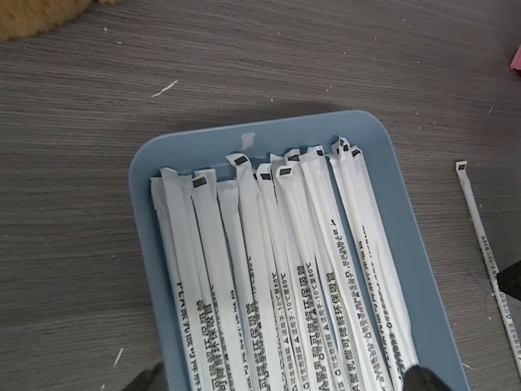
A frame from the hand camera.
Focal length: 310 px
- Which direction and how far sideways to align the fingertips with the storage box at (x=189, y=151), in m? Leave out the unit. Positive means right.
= -0.058
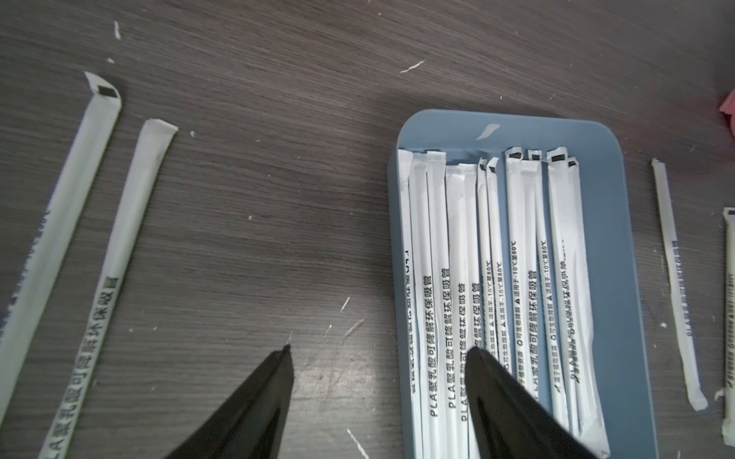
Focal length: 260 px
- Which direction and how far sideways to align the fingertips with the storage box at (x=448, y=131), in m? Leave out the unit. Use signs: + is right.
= +0.053
